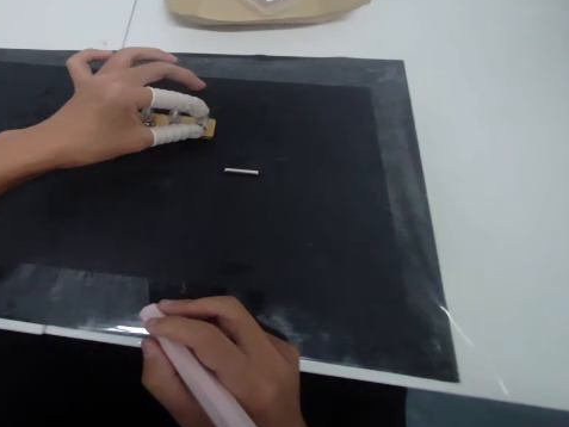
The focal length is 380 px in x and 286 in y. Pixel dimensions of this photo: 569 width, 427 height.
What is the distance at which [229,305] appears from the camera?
251mm

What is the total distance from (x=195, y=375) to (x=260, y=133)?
0.746 ft

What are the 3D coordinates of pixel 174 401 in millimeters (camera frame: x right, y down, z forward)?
(-62, 134, 229)

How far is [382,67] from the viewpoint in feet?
1.203

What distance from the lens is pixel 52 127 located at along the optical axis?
0.212m

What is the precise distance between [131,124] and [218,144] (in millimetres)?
98

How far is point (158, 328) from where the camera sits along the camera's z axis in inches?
9.16

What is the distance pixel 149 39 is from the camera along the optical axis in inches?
13.30

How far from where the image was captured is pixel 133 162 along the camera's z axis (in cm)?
29.2

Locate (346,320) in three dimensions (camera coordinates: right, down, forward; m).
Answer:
(0.035, 0.092, 0.310)

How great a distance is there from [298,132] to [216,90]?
0.090 metres

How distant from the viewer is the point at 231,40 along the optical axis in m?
0.356

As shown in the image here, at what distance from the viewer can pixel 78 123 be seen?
0.215m

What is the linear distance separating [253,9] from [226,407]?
0.414 metres

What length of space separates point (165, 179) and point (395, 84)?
232 mm

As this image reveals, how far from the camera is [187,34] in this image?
352 mm

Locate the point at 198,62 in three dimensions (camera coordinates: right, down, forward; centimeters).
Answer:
(-7.4, -18.8, 32.9)
